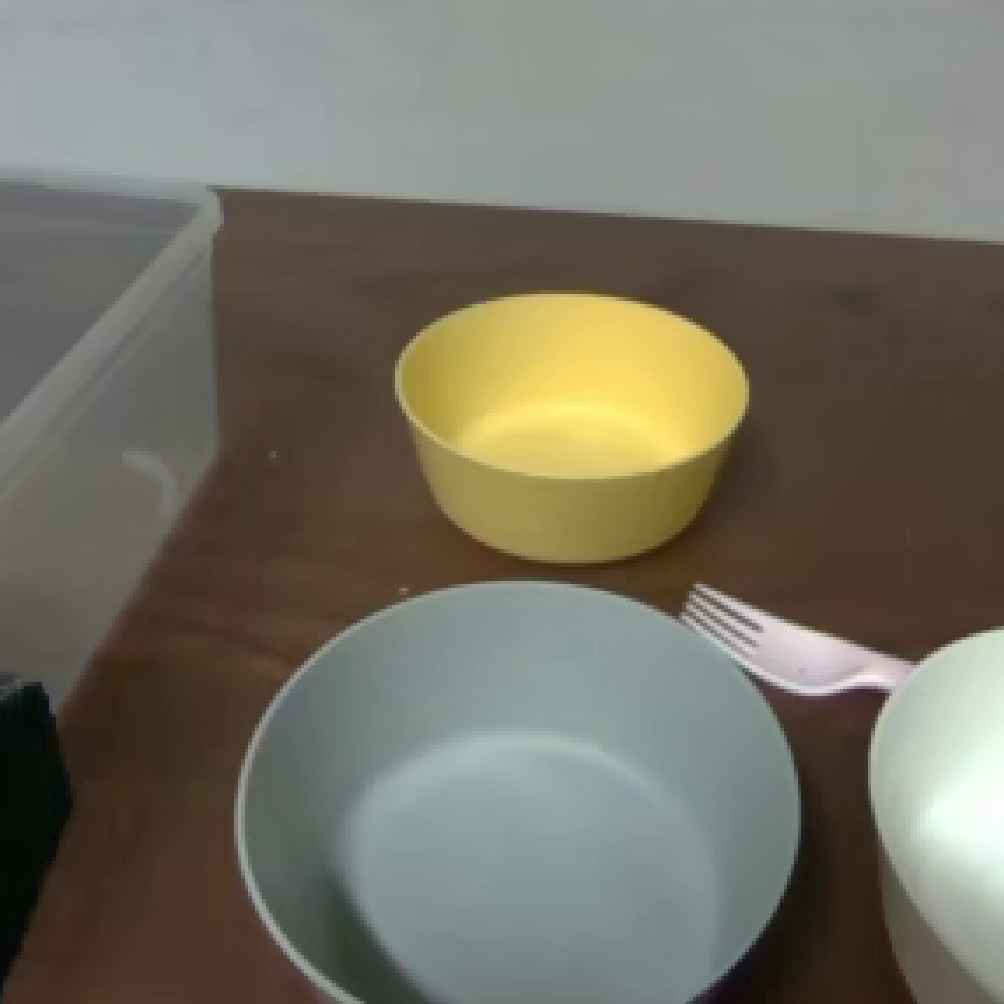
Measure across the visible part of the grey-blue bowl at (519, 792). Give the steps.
Physical size ≈ 12.3 cm
Edges: (239, 792), (799, 792)
Size in the image = 799 - 239 = 560 px
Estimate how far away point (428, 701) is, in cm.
29.3
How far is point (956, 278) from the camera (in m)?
0.572
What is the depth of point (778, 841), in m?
0.249
